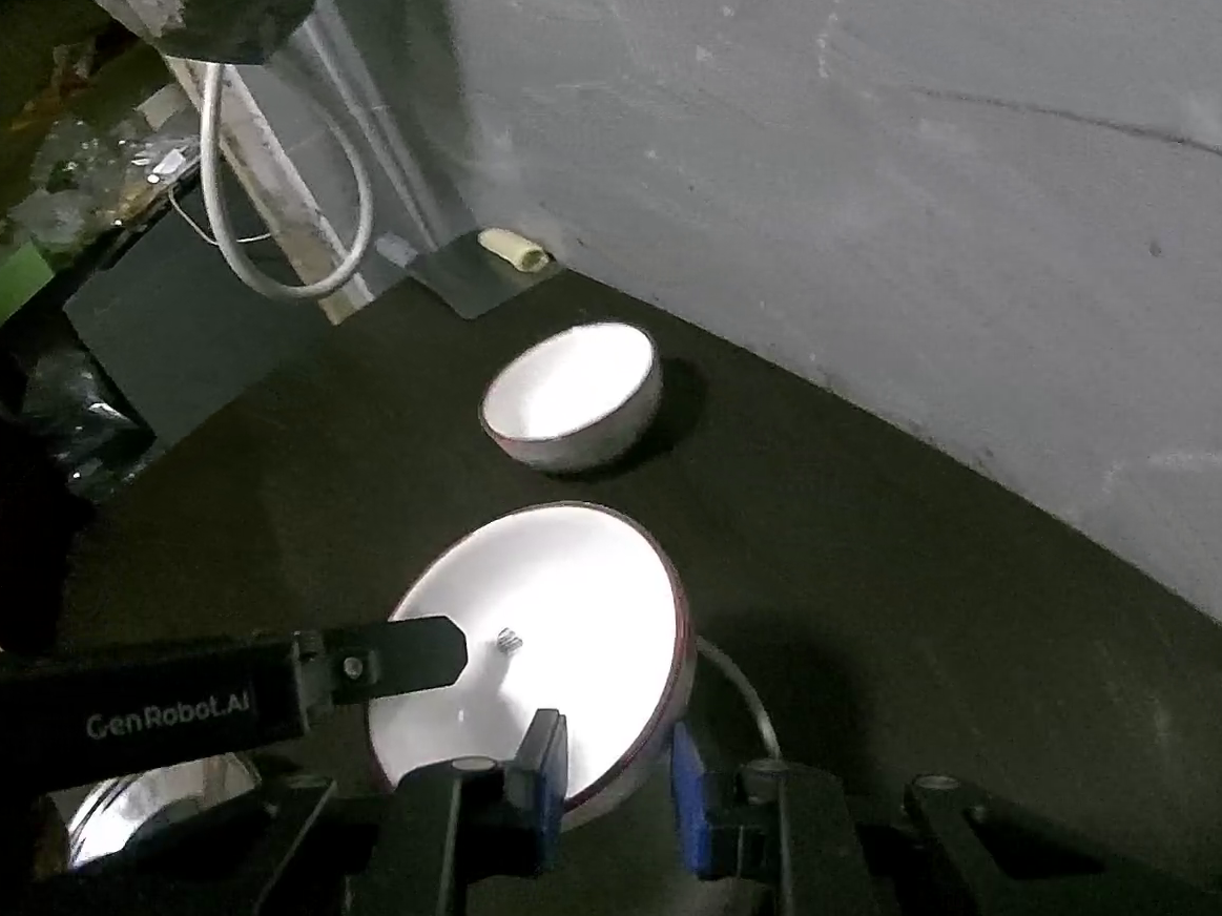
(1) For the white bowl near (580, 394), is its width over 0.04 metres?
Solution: Yes.
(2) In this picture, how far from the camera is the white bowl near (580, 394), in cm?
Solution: ~37.0 centimetres.
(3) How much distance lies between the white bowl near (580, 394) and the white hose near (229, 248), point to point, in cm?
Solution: ~52.1 centimetres.
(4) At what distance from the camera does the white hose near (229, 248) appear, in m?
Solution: ~0.663 metres.
